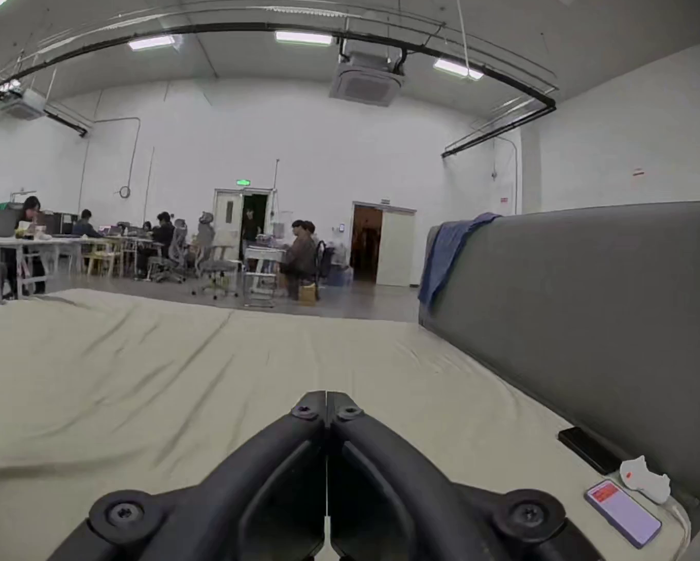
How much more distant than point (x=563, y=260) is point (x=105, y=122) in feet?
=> 16.3 ft
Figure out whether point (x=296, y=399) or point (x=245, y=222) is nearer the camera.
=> point (x=296, y=399)
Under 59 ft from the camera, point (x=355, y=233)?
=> yes
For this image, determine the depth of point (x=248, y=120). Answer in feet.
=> 21.2 ft
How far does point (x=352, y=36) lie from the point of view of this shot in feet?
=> 9.6 ft
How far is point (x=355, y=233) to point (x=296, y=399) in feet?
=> 22.7 ft
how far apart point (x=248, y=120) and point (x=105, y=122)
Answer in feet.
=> 14.8 ft
